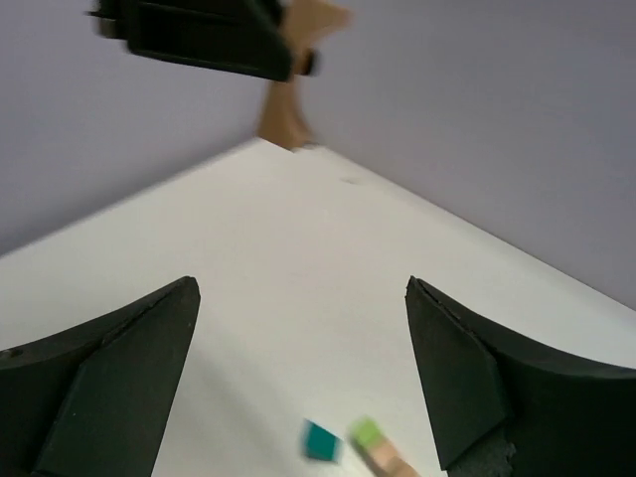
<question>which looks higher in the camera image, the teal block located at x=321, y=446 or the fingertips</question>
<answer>The fingertips</answer>
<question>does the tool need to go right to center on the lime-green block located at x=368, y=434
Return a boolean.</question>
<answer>True</answer>
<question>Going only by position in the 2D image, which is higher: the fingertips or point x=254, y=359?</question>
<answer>The fingertips</answer>
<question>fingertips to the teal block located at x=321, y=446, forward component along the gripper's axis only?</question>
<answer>0.011m</answer>
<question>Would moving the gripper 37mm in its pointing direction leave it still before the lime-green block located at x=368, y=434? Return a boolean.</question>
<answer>False</answer>
